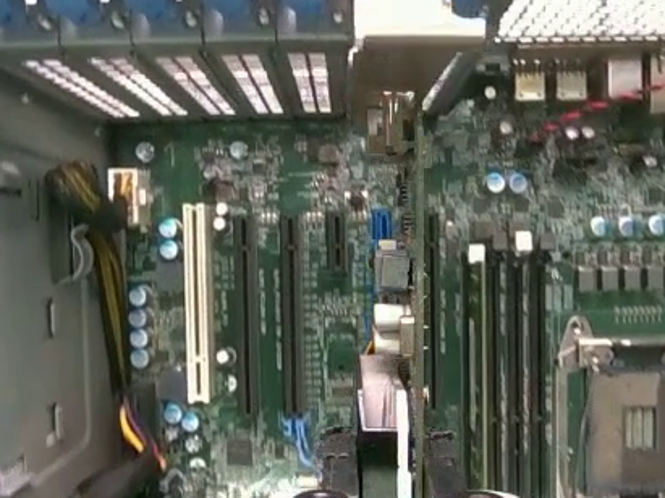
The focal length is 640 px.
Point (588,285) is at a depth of 27.9 centimetres.
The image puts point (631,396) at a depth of 28.2 centimetres.
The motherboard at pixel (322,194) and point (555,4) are 12.5 centimetres apart.
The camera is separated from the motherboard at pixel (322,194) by 28.8 centimetres.
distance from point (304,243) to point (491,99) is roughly 10.5 centimetres
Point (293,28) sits 18.1 centimetres from the camera.
